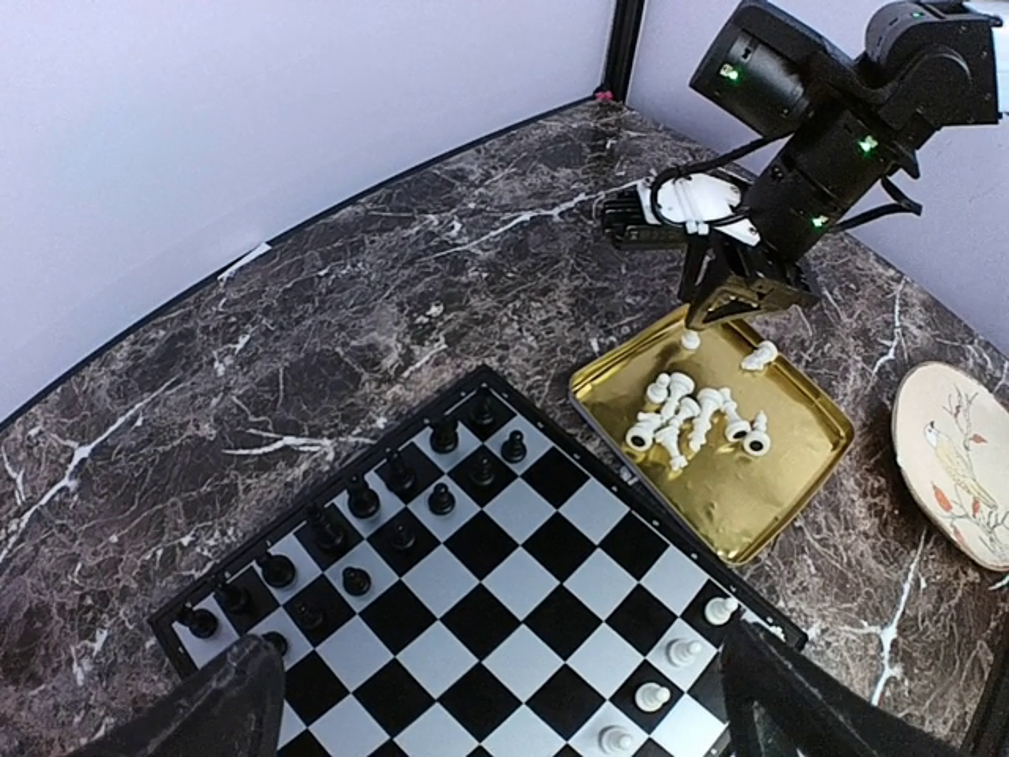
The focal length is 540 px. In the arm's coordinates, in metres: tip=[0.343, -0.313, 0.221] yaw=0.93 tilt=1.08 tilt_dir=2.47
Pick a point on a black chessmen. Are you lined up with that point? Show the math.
Black chessmen: pixel (439, 500)
Spot straight below the gripper: (478, 712)
Gap right in the image ≈ -0.023 m
Gap up in the image ≈ 0.118 m
Image right, in the arm's axes = (cos(yaw), sin(yaw)) = (cos(0.93), sin(0.93)) = (0.598, 0.802)
Image up, in the arm's axes = (-sin(yaw), cos(yaw)) = (-0.802, 0.598)
Move = gap right × image right + gap up × image up = -0.023 × (0.598, 0.802) + 0.118 × (-0.802, 0.598) = (-0.108, 0.052) m
New position = tip + move = (0.343, -0.313) + (-0.108, 0.052) = (0.235, -0.261) m
Length of the move = √((-0.108)² + 0.052²) = 0.120 m
Lined up (within 0.02 m)? 0.120 ≥ 0.02, so no
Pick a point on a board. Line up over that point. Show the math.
Board: pixel (502, 637)
Spot straight below the gripper: (478, 712)
Gap right in the image ≈ 0.013 m
Gap up in the image ≈ 0.042 m
Image right, in the arm's axes = (cos(yaw), sin(yaw)) = (cos(0.93), sin(0.93)) = (0.598, 0.802)
Image up, in the arm's axes = (-sin(yaw), cos(yaw)) = (-0.802, 0.598)
Move = gap right × image right + gap up × image up = 0.013 × (0.598, 0.802) + 0.042 × (-0.802, 0.598) = (-0.026, 0.036) m
New position = tip + move = (0.343, -0.313) + (-0.026, 0.036) = (0.317, -0.277) m
Length of the move = √((-0.026)² + 0.036²) = 0.044 m
Lined up before moving (within 0.02 m)? 0.044 ≥ 0.02, so no
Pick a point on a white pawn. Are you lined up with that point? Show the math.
White pawn: pixel (653, 694)
Spot straight below the gripper: (478, 712)
Gap right in the image ≈ 0.091 m
Gap up in the image ≈ 0.005 m
Image right, in the arm's axes = (cos(yaw), sin(yaw)) = (cos(0.93), sin(0.93)) = (0.598, 0.802)
Image up, in the arm's axes = (-sin(yaw), cos(yaw)) = (-0.802, 0.598)
Move = gap right × image right + gap up × image up = 0.091 × (0.598, 0.802) + 0.005 × (-0.802, 0.598) = (0.050, 0.076) m
New position = tip + move = (0.343, -0.313) + (0.050, 0.076) = (0.393, -0.237) m
Length of the move = √(0.050² + 0.076²) = 0.091 m
Lined up (within 0.02 m)? 0.091 ≥ 0.02, so no
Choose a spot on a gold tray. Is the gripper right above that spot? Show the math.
Gold tray: pixel (737, 497)
Spot straight below the gripper: (478, 712)
Gap right in the image ≈ 0.174 m
Gap up in the image ≈ 0.128 m
Image right, in the arm's axes = (cos(yaw), sin(yaw)) = (cos(0.93), sin(0.93)) = (0.598, 0.802)
Image up, in the arm's axes = (-sin(yaw), cos(yaw)) = (-0.802, 0.598)
Move = gap right × image right + gap up × image up = 0.174 × (0.598, 0.802) + 0.128 × (-0.802, 0.598) = (0.001, 0.216) m
New position = tip + move = (0.343, -0.313) + (0.001, 0.216) = (0.344, -0.097) m
Length of the move = √(0.001² + 0.216²) = 0.216 m
Lined up (within 0.02 m)? 0.216 ≥ 0.02, so no
